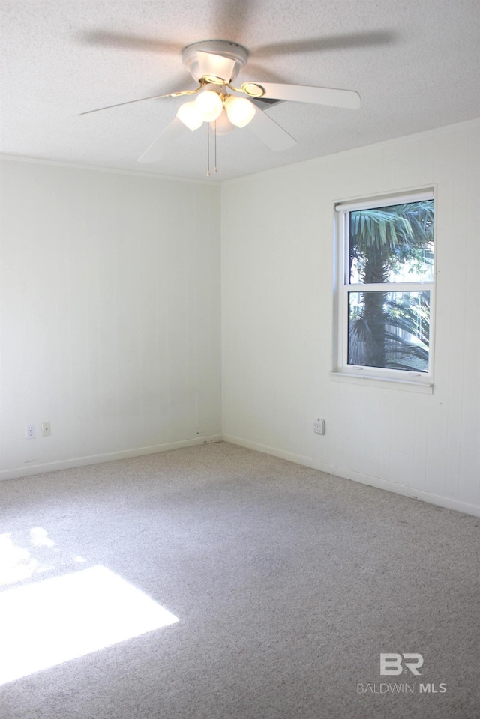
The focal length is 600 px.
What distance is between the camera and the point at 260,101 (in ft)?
9.80

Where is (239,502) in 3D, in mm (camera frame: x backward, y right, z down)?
(-3869, -2, 923)

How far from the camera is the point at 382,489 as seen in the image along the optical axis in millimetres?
4109

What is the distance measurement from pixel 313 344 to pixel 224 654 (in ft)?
8.90

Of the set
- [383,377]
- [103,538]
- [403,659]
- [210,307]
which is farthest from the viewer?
[210,307]

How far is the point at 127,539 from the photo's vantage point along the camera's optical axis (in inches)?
130

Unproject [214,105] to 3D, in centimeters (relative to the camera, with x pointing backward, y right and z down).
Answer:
(-234, -10, -99)

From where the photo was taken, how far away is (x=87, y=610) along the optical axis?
257cm

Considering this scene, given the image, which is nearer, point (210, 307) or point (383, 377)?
point (383, 377)

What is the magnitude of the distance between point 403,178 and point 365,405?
1.54 m

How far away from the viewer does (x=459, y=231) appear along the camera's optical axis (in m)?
3.58

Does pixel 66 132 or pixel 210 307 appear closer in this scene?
pixel 66 132

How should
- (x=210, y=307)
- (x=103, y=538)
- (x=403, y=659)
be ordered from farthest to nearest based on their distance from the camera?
(x=210, y=307), (x=103, y=538), (x=403, y=659)

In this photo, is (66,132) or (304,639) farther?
(66,132)

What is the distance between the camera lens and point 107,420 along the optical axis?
4852 mm

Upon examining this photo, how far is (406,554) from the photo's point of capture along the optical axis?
308 cm

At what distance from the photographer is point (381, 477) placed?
4.14 m

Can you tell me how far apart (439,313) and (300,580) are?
72.9 inches

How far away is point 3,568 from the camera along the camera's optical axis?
298 cm

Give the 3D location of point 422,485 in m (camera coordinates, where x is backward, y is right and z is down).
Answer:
(-3.88, 1.18, 0.82)

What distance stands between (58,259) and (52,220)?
0.94 feet

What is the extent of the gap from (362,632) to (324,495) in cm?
162

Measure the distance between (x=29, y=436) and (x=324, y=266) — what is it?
99.6 inches
